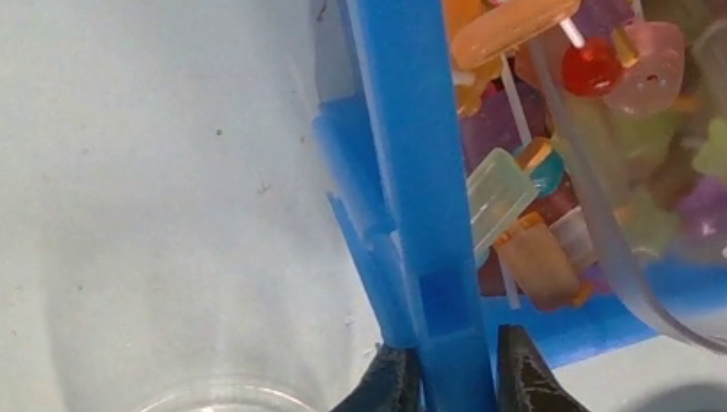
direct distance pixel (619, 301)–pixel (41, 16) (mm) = 159
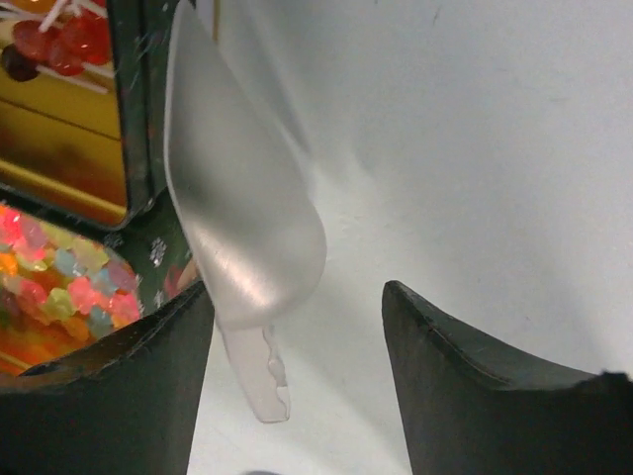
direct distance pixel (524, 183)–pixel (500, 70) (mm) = 40
